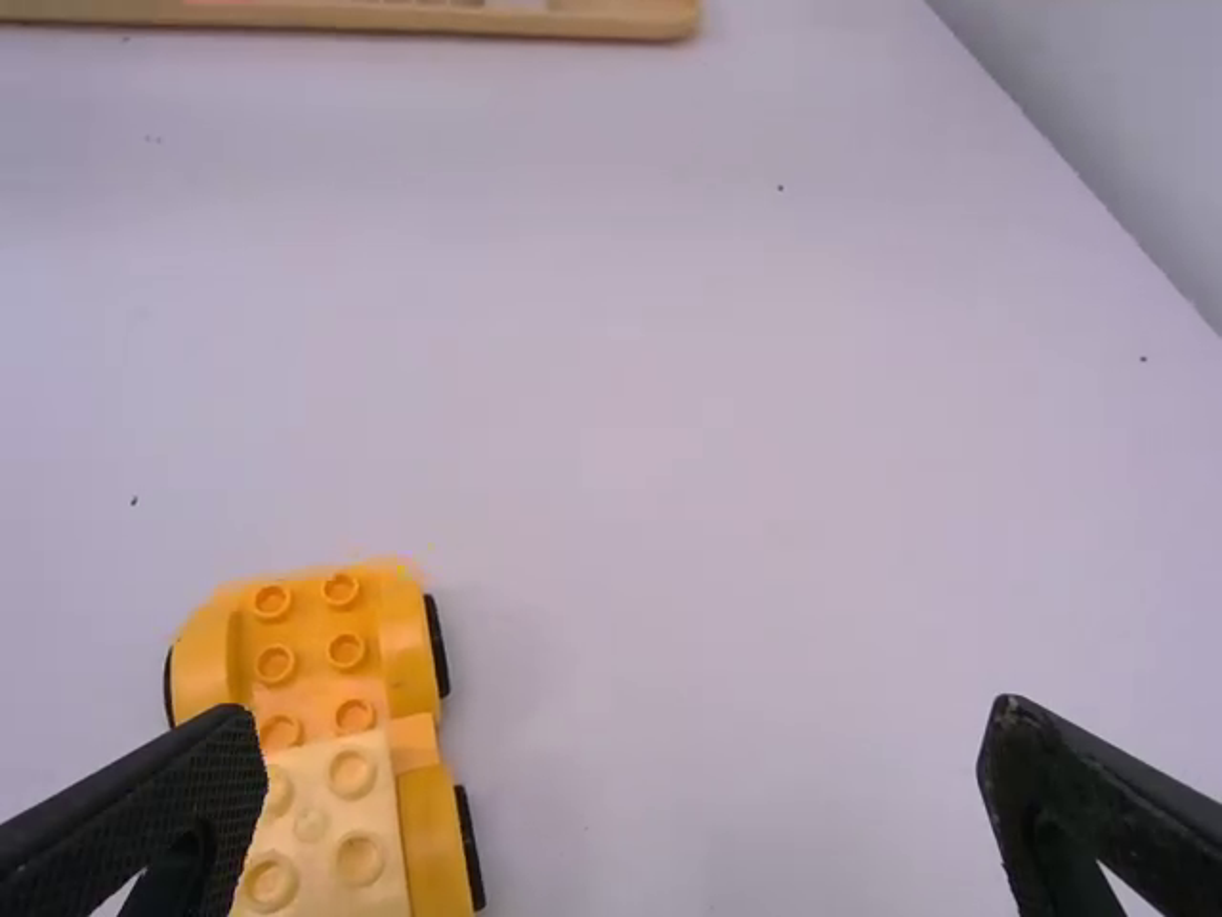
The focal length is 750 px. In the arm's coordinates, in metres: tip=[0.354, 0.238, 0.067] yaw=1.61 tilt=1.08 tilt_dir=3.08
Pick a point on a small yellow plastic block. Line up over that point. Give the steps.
Small yellow plastic block: pixel (325, 858)
Spot straight below the gripper: (546, 860)
Error right in the picture ≈ -0.044 m
Error up in the picture ≈ -0.006 m
Picture right, in the arm's axes = (cos(yaw), sin(yaw)) = (cos(1.61), sin(1.61)) = (-0.039, 0.999)
Picture up, in the arm's axes = (-sin(yaw), cos(yaw)) = (-0.999, -0.039)
Move = error right · picture right + error up · picture up = -0.044 · (-0.039, 0.999) + (-0.006) · (-0.999, -0.039) = (0.008, -0.044) m
New position = tip + move = (0.354, 0.238) + (0.008, -0.044) = (0.362, 0.194) m
Distance to move = √(0.008² + (-0.044)²) = 0.045 m
Lined up to begin with (within 0.02 m)? 0.045 ≥ 0.02, so no
